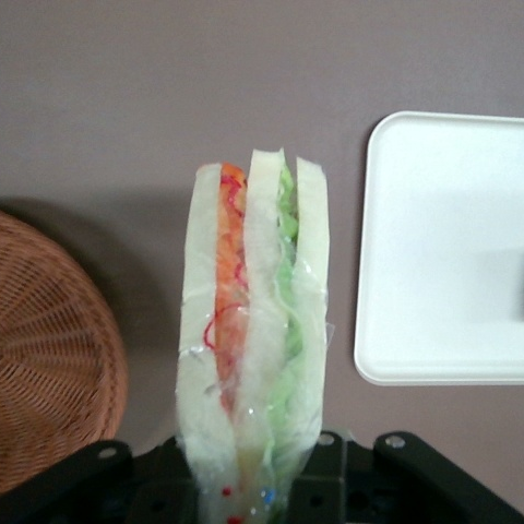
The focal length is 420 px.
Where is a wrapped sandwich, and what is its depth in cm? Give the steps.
Pixel: (255, 329)
Opposite edges: (180, 332), (327, 342)
Size in pixels = √((327 - 180)² + (342 - 332)²) = 147 px
True size ≈ 4.0 cm
Distance from the camera = focal length · true size / size in pixels = 420 · 4.0 / 147 = 11.4 cm
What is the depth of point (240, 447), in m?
0.100
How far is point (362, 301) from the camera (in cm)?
42.3
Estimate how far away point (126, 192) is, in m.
0.384
